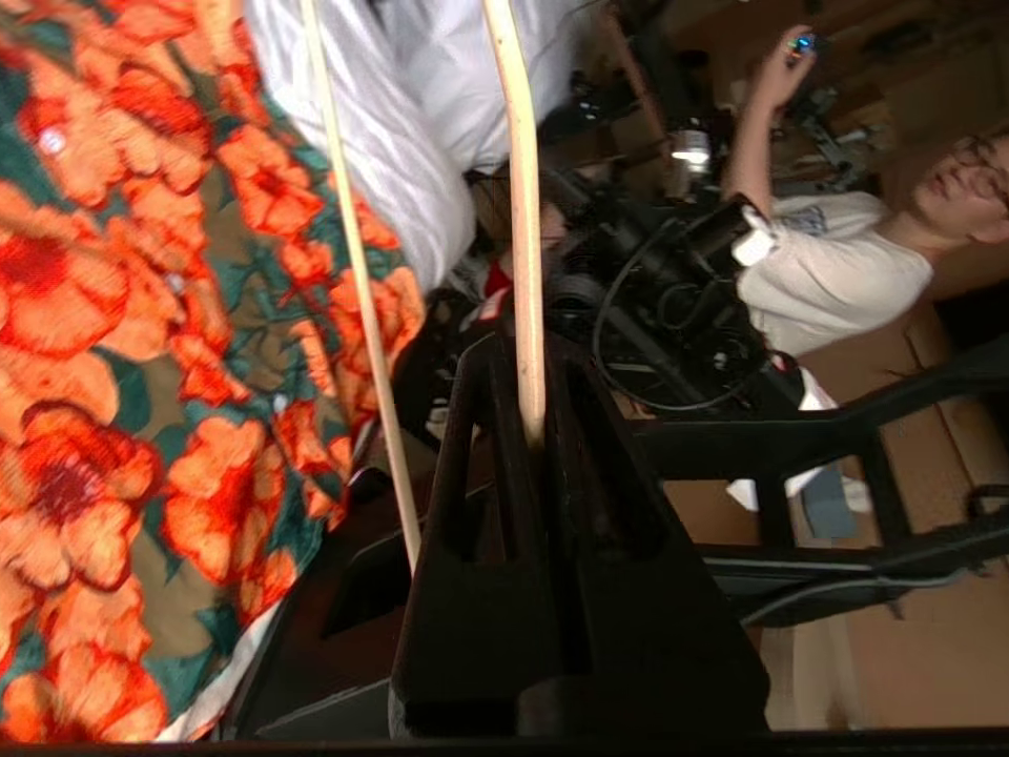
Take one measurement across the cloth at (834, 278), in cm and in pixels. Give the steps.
Real span ~ 31.1 cm
Endpoints: (805, 197), (854, 334)
Span in the image = sqrt((854 - 805)**2 + (334 - 197)**2) = 145 px
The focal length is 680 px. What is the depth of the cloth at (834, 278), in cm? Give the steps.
Depth = focal length * real span / span in the image = 680 * 31.1 / 145 = 145.8 cm
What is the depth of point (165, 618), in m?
0.38
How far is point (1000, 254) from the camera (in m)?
1.55
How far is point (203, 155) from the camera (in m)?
0.49
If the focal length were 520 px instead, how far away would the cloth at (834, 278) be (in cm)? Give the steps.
Depth = focal length * real span / span in the image = 520 * 31.1 / 145 = 111.5 cm
